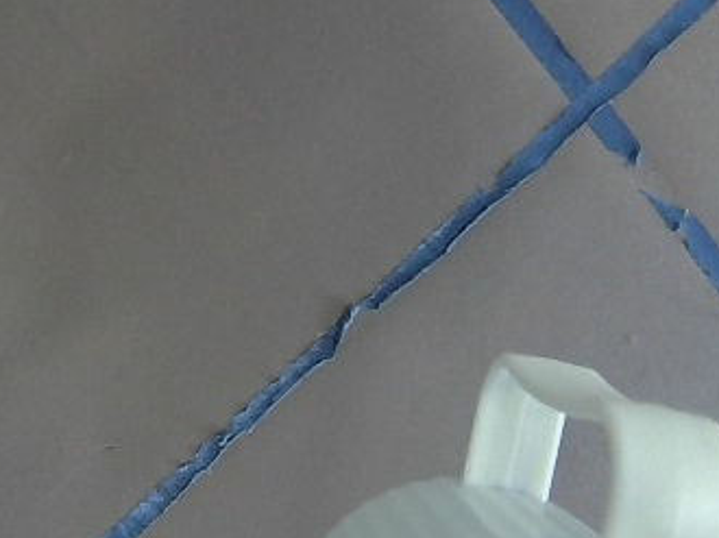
Can you tell how far pixel <195, 38> is from the camera?
[A] 153 millimeters
[B] 324 millimeters
[C] 690 millimeters

B

For this image, determine the depth of pixel <136, 192>.
[A] 330 millimeters
[B] 223 millimeters

A

Tell me the distance from the viewpoint to pixel <295, 77>.
[A] 335 millimeters
[B] 214 millimeters
[C] 136 millimeters

A

